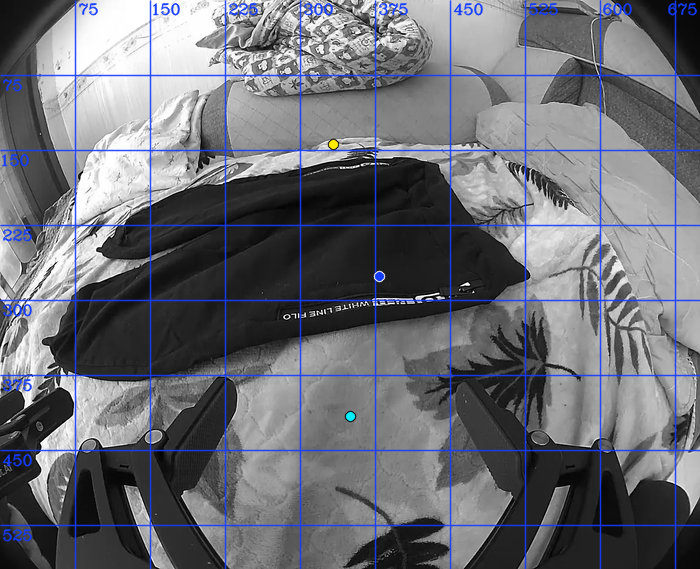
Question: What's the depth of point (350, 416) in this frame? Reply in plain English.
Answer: The camera is 5.9 inches from point (350, 416).

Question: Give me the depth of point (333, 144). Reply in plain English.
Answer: Estimated at 19.7 inches.

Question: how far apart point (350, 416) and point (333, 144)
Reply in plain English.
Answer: Estimated: 21.0 inches.

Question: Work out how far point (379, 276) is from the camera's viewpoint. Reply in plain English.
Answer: Approximately 7.5 inches.

